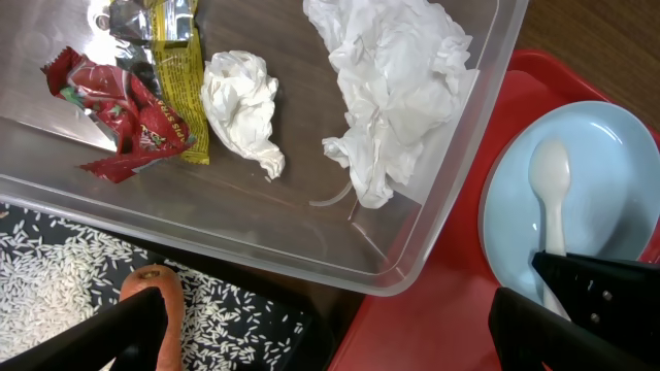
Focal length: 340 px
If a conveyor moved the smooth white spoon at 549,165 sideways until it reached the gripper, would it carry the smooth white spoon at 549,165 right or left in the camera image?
left
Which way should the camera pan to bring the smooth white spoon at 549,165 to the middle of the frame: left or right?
right
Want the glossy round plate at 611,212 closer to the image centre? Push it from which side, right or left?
right
